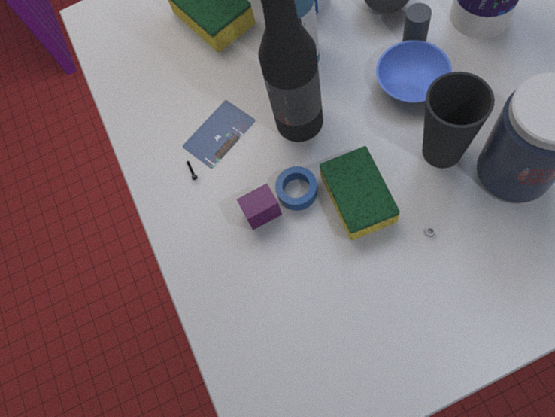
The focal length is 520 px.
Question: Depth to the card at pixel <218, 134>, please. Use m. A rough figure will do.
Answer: 0.66 m

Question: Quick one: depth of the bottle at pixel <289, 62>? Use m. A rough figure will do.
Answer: 0.51 m

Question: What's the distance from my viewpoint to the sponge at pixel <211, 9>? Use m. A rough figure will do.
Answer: 0.69 m

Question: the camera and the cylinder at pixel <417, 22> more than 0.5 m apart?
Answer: yep

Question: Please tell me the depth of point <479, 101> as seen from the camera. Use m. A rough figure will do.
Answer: 0.54 m

